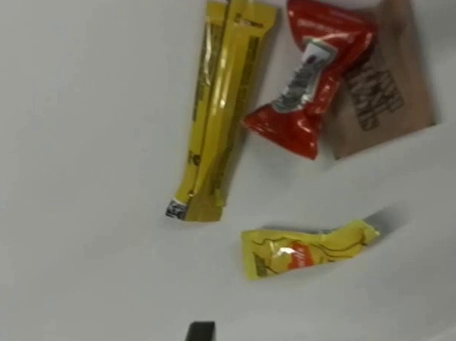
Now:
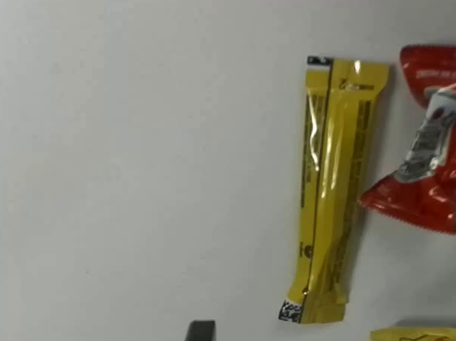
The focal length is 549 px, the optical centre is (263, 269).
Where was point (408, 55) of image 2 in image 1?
[293, 4]
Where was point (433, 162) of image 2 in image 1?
[304, 98]
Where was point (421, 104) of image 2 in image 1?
[299, 48]
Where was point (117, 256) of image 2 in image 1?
[16, 145]
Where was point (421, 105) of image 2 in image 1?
[299, 49]
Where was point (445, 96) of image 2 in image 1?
[317, 45]
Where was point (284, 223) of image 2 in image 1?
[177, 132]
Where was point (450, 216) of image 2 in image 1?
[312, 144]
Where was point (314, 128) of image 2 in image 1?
[209, 53]
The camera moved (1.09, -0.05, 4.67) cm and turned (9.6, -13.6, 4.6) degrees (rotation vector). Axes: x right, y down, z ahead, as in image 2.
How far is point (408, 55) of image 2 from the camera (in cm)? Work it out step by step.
Match in image 1: (293, 4)
Lens distortion: small
With the camera's turn undone = (293, 4) rotated by (-9.6, 13.6, -4.6) degrees = (404, 96)
Disparity in y = 96 - 55 = 41 px
Pixels from centre = 96 - 269 = -173 px
Depth = (focal length × move down - pixels from centre × move ahead) / disparity = (549 × (-0.05) - (-173) × 4.67) / 41 = (-27.45 - (-807.91)) / 41 = 780.46 / 41 = 19.0 cm
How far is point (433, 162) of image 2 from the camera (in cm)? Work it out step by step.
Match in image 1: (304, 98)
Lens distortion: small
With the camera's turn undone = (304, 98) rotated by (-9.6, 13.6, -4.6) degrees = (425, 182)
Disparity in y = 182 - 162 = 20 px
Pixels from centre = 182 - 269 = -87 px
Depth = (focal length × move down - pixels from centre × move ahead) / disparity = (549 × (-0.05) - (-87) × 4.67) / 20 = (-27.45 - (-406.29)) / 20 = 378.84 / 20 = 18.9 cm
